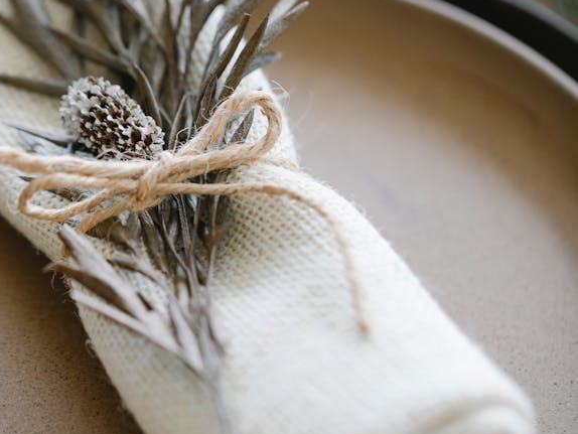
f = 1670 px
The length of the small pine cone is what? (Unit: cm) Tell me briefly.
It comes to about 2.6 cm.

Does a 3.6 cm opening suffice to grasp the small pine cone across its width?
Yes

closest to cam between the rolled white napkin and the dried plant sprig? Tell me briefly.
The rolled white napkin is nearer.

